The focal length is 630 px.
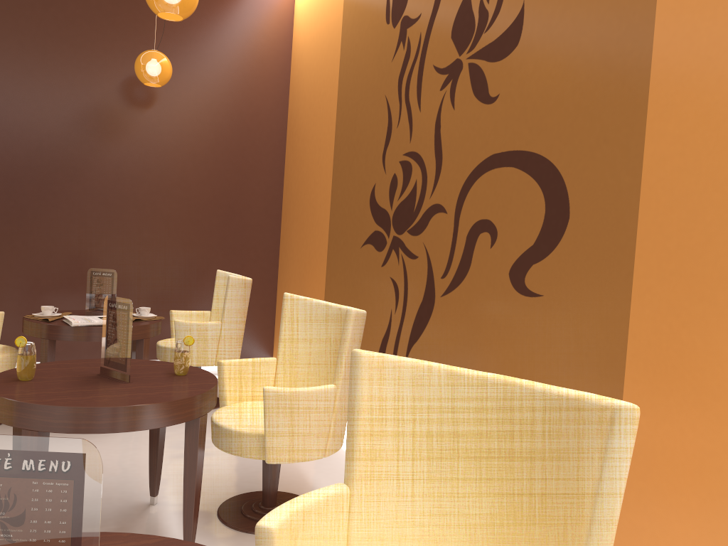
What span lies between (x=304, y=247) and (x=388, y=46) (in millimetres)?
2051

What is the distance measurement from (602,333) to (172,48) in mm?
5005

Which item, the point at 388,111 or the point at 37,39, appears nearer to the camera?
the point at 388,111

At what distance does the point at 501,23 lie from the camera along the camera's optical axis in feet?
9.08

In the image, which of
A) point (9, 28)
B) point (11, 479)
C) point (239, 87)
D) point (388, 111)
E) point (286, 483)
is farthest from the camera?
point (239, 87)

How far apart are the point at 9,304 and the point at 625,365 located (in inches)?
200

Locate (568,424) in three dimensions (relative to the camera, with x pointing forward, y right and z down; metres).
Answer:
(1.42, 0.46, 0.34)

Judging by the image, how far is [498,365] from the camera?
2.67 m

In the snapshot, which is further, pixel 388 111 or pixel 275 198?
pixel 275 198

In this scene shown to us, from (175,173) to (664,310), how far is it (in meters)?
4.89

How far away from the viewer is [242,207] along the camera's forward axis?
6.12 metres

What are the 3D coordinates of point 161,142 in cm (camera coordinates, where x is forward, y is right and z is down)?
(579, -186, -120)

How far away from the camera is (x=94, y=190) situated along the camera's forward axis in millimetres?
5582

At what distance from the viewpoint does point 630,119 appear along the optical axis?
204 cm

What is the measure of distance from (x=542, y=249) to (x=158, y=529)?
201 cm

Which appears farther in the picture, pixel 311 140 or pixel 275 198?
pixel 275 198

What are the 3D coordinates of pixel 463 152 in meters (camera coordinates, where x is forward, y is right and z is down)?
(3.02, 0.48, -0.58)

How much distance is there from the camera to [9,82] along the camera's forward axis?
17.1 ft

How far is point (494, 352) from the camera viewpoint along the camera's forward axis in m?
2.70

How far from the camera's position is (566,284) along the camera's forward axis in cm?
229

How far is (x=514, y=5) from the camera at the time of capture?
2.68 metres

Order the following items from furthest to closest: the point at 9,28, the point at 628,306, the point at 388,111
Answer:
the point at 9,28 > the point at 388,111 > the point at 628,306

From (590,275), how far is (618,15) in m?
0.88
